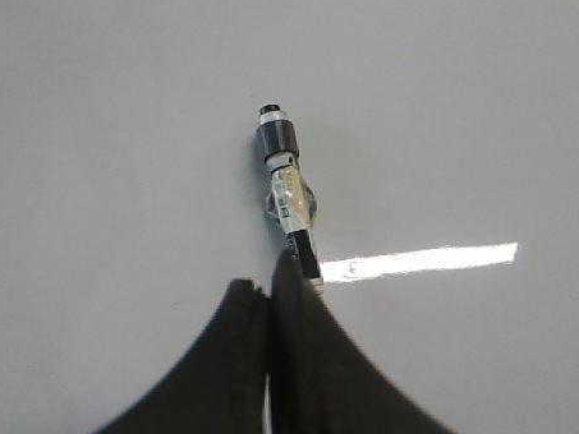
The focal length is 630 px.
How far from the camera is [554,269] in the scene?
0.38 m

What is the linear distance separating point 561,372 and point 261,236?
0.19 m

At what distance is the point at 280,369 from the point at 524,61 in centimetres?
35.6

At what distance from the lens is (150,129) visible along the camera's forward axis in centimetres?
39.3

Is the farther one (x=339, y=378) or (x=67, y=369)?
(x=67, y=369)

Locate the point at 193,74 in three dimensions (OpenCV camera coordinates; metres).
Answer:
(-0.062, -0.092, 0.400)

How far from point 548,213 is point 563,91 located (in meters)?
0.08

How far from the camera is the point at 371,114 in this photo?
0.40m

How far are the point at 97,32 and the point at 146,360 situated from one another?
21.2 centimetres

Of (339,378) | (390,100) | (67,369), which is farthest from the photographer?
(390,100)

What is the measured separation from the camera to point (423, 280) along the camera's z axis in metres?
0.38

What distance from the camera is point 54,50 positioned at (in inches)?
15.79

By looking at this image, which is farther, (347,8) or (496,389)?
(347,8)

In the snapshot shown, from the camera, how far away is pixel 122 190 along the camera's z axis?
15.18 inches

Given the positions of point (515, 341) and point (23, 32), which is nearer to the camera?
point (515, 341)

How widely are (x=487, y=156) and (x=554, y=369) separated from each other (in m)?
0.13

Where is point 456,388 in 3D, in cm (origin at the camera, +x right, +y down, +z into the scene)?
(9.5, 9.8, 36.9)

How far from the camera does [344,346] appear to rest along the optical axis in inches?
3.81

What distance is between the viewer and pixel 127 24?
405mm

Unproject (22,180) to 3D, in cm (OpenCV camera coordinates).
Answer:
(-16.5, -2.3, 38.5)

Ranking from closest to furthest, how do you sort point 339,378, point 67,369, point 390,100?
point 339,378 → point 67,369 → point 390,100

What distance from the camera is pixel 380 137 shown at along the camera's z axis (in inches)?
15.55

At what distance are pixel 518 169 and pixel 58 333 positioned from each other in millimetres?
295
